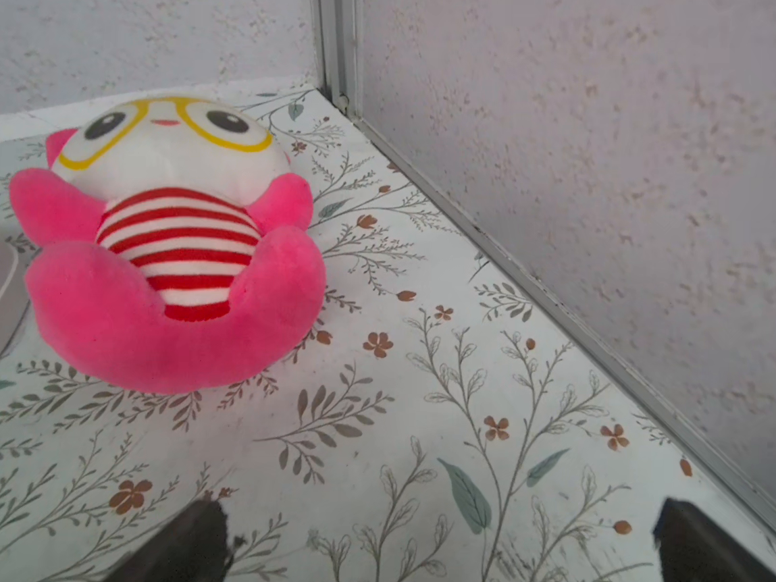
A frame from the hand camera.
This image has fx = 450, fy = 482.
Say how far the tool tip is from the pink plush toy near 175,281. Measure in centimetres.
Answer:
16.1
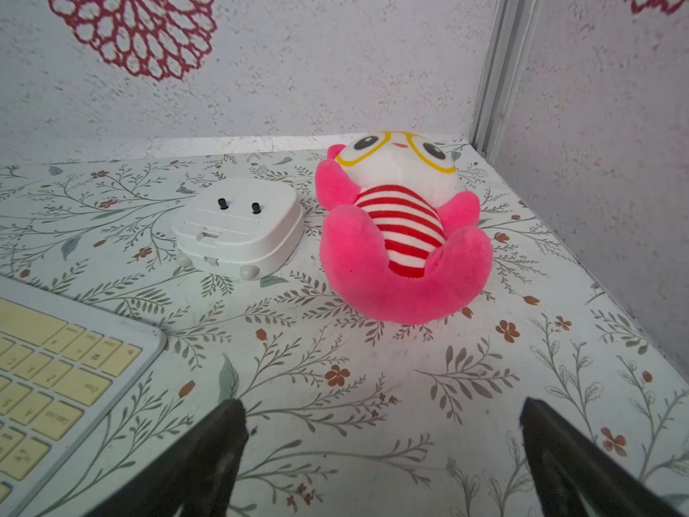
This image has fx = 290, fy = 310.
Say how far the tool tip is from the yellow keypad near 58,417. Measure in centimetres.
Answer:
20.5
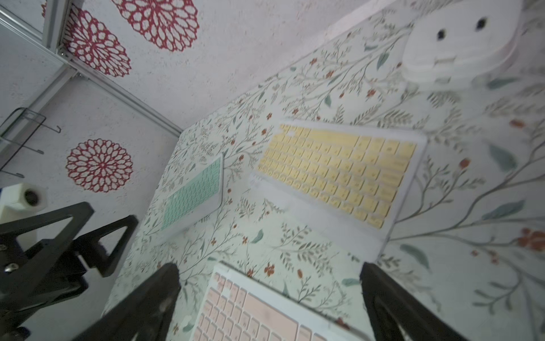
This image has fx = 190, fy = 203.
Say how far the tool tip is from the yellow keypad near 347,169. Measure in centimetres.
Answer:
19.9
